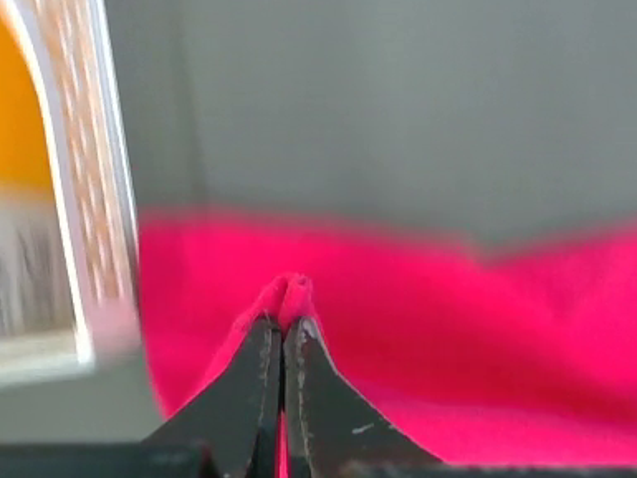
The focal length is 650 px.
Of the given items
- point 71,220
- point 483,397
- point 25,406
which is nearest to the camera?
point 71,220

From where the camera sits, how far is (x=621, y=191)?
12.38 inches

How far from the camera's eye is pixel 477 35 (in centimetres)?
31.8

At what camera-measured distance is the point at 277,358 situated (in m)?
0.115

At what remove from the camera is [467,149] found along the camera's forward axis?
0.315 m

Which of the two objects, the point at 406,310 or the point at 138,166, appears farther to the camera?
the point at 138,166

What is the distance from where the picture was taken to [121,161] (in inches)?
12.11

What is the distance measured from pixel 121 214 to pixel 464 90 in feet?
0.569

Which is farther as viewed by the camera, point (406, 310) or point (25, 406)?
point (25, 406)

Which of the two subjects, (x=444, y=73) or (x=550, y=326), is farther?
(x=444, y=73)

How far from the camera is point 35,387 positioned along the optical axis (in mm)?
308

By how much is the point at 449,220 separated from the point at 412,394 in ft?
0.297

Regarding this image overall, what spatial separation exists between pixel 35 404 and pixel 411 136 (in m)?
0.225

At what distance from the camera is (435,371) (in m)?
0.264

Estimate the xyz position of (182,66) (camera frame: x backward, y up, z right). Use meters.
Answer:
(-0.317, 0.085, -0.067)

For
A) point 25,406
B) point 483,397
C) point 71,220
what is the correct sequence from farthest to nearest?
point 25,406 → point 483,397 → point 71,220

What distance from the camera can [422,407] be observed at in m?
0.261

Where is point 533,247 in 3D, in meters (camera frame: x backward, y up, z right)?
(-0.313, -0.004, 0.102)

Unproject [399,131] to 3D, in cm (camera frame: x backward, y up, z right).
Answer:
(-31.6, 5.2, 3.9)

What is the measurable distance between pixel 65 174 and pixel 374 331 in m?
0.136

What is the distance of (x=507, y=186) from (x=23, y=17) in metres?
0.221

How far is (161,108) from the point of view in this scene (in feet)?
1.035

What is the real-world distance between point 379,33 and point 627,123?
0.126 meters
